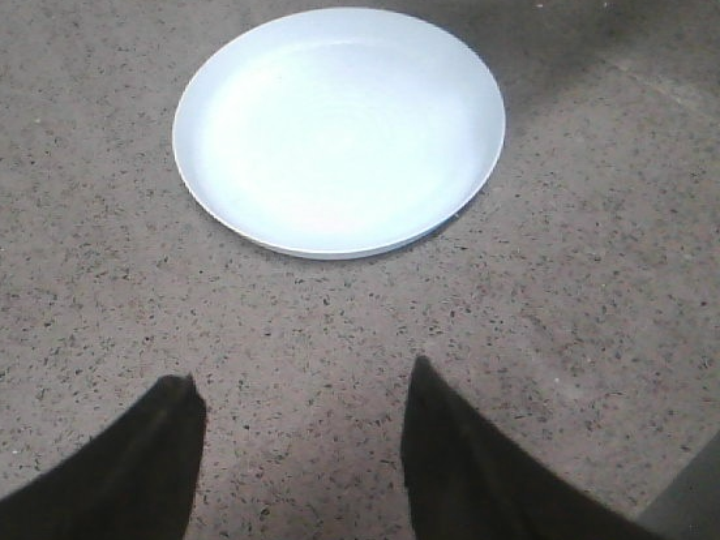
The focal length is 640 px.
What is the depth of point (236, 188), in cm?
35.6
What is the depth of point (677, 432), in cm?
27.2
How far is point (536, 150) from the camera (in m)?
0.357
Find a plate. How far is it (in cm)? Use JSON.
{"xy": [338, 129], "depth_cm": 37.4}
